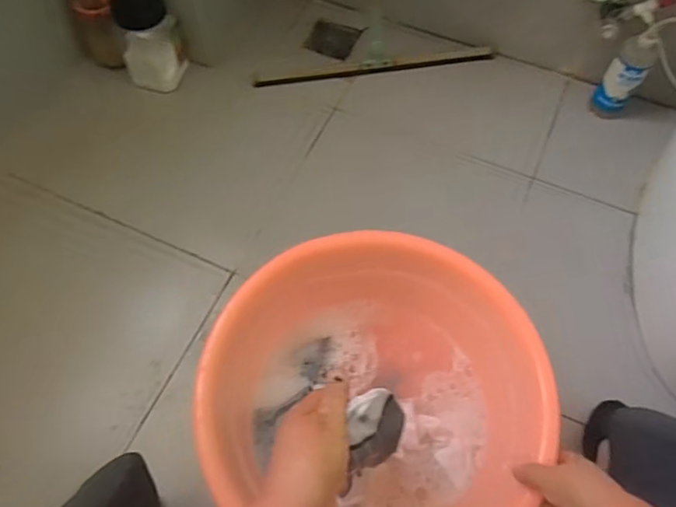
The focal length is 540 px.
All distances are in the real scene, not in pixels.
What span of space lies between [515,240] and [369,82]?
1.427 ft

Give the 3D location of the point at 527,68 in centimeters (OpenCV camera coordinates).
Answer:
(38.7, -38.0, 110.8)

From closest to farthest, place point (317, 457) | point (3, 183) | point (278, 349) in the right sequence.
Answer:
point (317, 457) < point (278, 349) < point (3, 183)

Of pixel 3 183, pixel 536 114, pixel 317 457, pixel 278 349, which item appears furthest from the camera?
pixel 536 114

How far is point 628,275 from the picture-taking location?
2.928 feet

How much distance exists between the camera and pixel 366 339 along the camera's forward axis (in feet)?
2.31

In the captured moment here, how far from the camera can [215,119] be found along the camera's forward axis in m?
1.01

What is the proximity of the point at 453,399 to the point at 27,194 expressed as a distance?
31.65 inches

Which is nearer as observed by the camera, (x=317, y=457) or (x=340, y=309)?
(x=317, y=457)

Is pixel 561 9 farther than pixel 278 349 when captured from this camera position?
Yes

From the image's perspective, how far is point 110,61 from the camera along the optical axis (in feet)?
3.44

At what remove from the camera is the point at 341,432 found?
38.2 centimetres

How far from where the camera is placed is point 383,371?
691 millimetres

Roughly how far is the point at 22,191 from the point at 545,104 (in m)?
0.98

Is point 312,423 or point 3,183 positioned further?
point 3,183

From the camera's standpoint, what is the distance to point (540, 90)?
1073mm

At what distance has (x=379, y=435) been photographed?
0.43 m

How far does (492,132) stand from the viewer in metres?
1.05

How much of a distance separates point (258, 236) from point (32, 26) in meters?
0.58

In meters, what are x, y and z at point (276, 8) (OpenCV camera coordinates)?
(-0.134, -0.534, 1.178)

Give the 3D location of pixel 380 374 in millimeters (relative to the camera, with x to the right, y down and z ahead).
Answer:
(55, 154, 691)

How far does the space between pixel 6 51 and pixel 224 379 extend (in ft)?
2.59

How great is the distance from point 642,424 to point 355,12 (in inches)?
38.31
